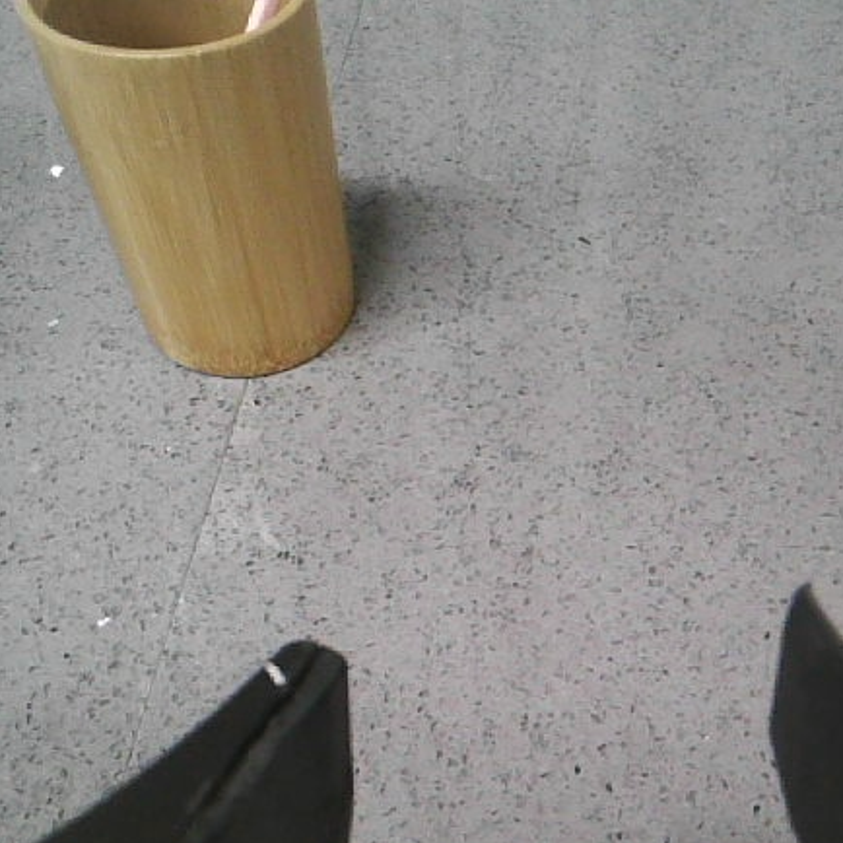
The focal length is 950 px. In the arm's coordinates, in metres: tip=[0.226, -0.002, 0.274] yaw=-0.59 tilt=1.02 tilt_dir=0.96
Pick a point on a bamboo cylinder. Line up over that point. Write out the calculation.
Bamboo cylinder: pixel (197, 119)
Going straight down, the gripper lands: below the image
Error right in the image ≈ -0.096 m
Error up in the image ≈ 0.191 m
Image right, in the arm's axes = (cos(yaw), sin(yaw)) = (cos(-0.59), sin(-0.59)) = (0.831, -0.556)
Image up, in the arm's axes = (-sin(yaw), cos(yaw)) = (0.556, 0.831)
Move = error right × image right + error up × image up = -0.096 × (0.831, -0.556) + 0.191 × (0.556, 0.831) = (0.026, 0.212) m
New position = tip + move = (0.226, -0.002) + (0.026, 0.212) = (0.252, 0.210) m
Distance to move = √(0.026² + 0.212²) = 0.214 m
Lined up to begin with (within 0.02 m)? 0.214 ≥ 0.02, so no
